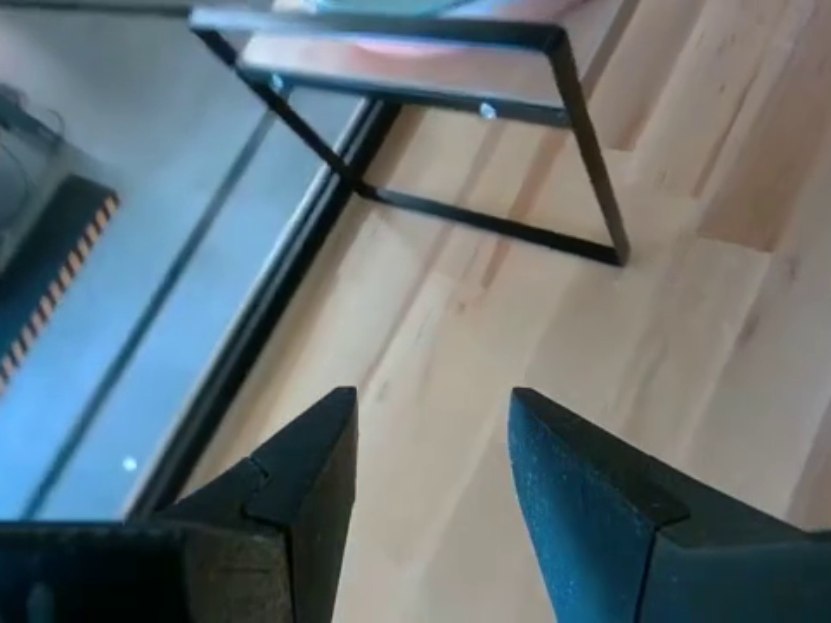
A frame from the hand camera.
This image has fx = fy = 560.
**Project the fingertip-to-black frame rail at (502, 35) vector onto the approach axis: how long is it? Round it.**
approx. 10 centimeters

**In the image from the wrist camera, what shift lines the gripper up on the black frame rail at (502, 35)? Round it.**
right: 3 centimeters / up: 8 centimeters

